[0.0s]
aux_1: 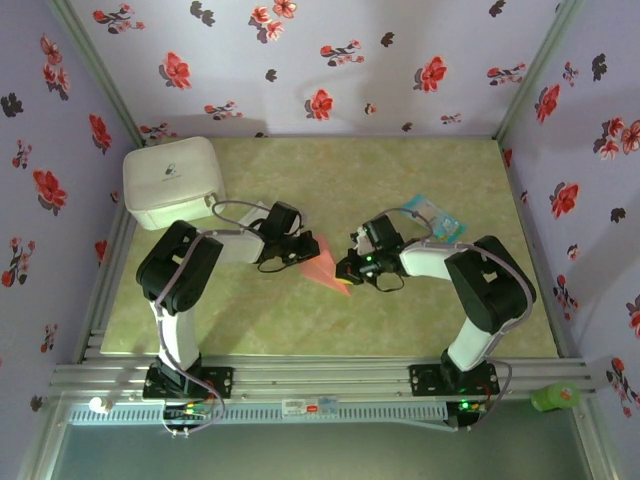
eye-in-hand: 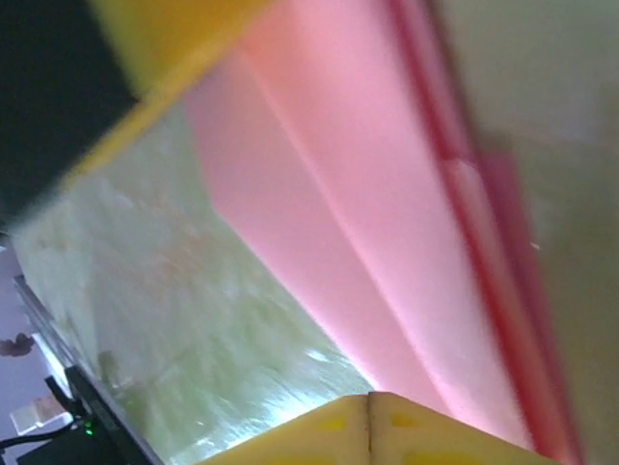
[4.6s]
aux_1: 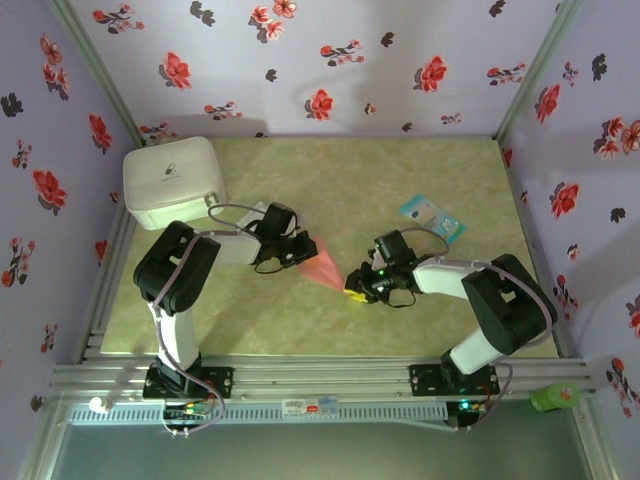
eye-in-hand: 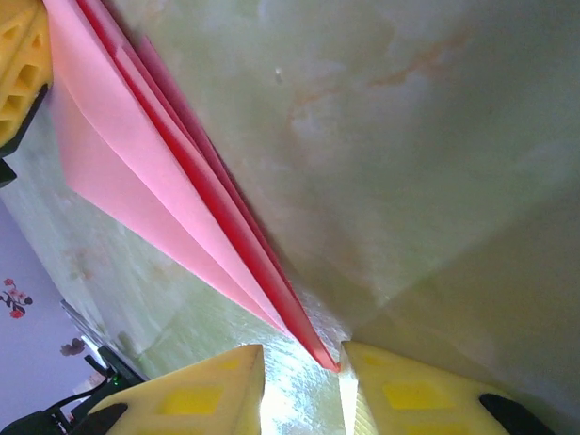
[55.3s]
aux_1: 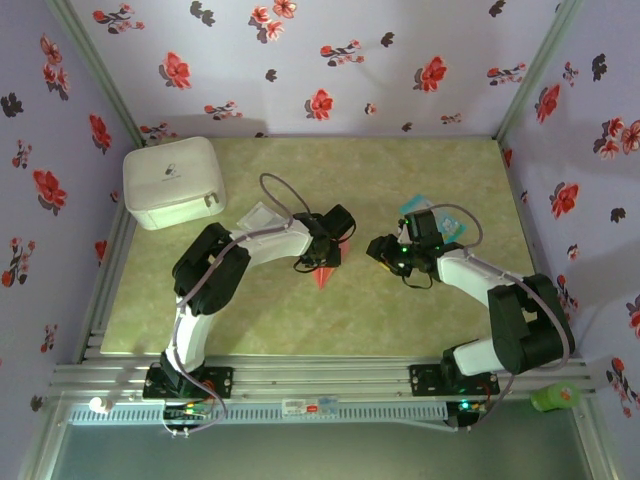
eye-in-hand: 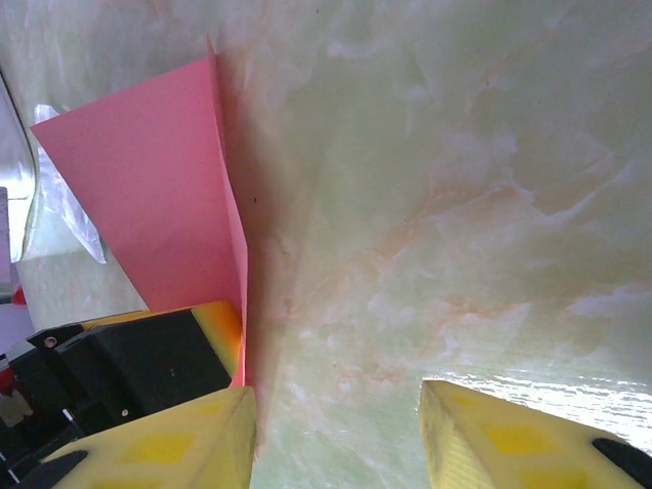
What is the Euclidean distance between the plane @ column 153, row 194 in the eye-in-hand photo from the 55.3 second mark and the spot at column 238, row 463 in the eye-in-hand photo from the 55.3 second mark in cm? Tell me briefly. My estimate is 14.7 cm.
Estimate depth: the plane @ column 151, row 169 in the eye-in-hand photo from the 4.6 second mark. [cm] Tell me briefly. It's roughly 11.0 cm from the lens.
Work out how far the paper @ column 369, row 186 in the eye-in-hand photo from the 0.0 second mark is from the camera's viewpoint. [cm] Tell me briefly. Around 10.5 cm.
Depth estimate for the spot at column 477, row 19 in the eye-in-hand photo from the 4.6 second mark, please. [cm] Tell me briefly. Approximately 4.2 cm.
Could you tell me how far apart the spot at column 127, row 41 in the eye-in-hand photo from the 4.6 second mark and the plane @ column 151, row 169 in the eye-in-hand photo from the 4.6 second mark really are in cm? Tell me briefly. Approximately 3.5 cm.
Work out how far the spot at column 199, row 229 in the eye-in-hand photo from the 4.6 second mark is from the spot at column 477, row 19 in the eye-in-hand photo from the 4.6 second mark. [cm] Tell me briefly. About 8.6 cm.
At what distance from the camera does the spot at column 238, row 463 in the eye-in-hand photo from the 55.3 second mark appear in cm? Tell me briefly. Maybe 7.9 cm.
